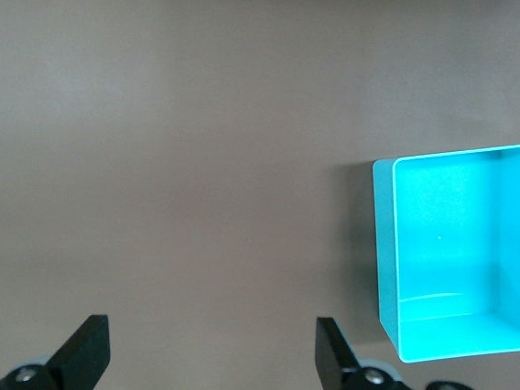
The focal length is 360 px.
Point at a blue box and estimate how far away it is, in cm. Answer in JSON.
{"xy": [453, 210], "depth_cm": 61.4}
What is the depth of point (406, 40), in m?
0.571
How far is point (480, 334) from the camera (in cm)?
58.5
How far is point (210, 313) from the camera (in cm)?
63.9
